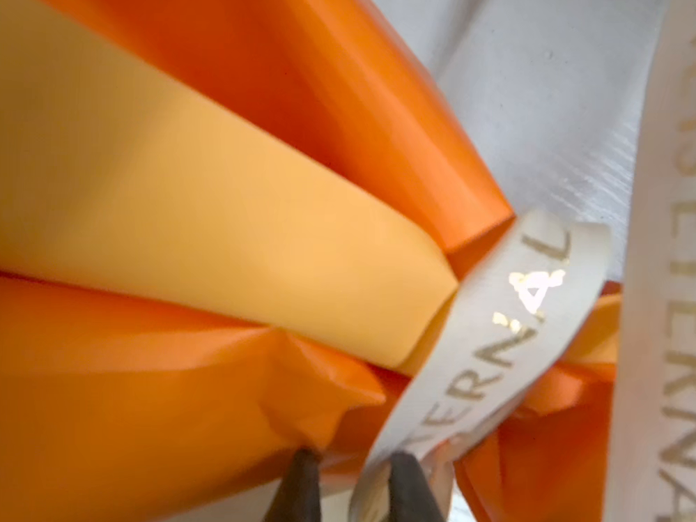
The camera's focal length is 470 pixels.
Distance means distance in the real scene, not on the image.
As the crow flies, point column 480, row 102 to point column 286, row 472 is 11 cm.
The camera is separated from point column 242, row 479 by 9 cm.
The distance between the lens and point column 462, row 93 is 15 cm.
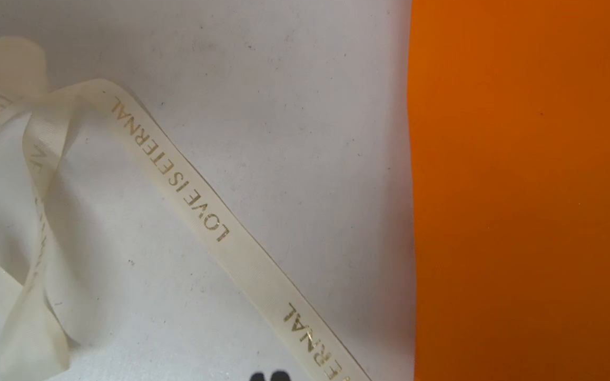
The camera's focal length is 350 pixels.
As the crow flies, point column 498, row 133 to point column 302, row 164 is 11 cm.
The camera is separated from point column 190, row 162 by 22 cm.
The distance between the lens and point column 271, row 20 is 24 cm.
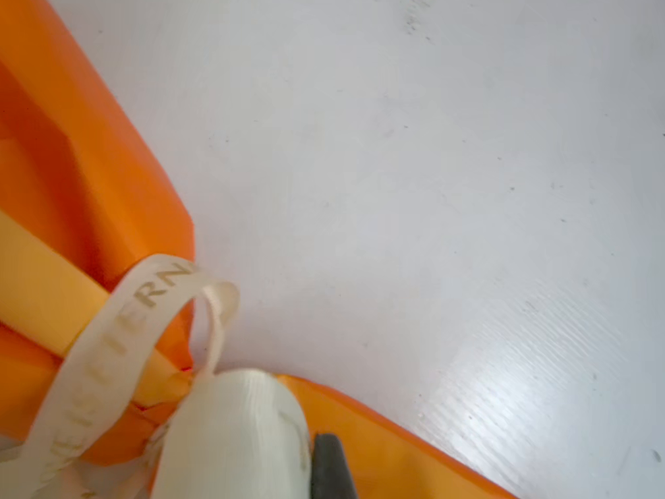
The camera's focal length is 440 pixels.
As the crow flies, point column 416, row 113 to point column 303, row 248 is 10 cm.
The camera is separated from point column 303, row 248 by 23 cm.
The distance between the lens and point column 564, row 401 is 24 cm.
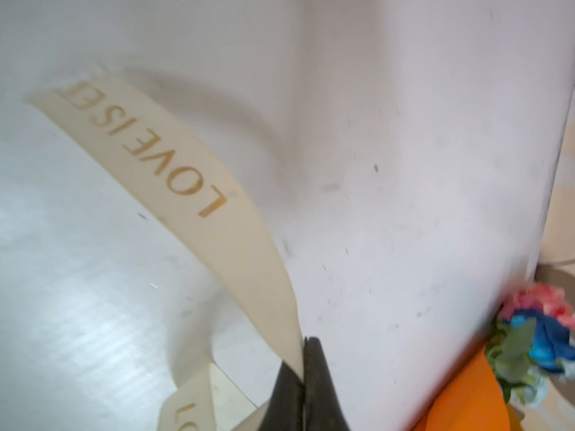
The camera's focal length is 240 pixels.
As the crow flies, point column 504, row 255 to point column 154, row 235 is 42 cm.
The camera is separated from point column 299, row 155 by 14 cm.
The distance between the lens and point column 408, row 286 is 23 cm.
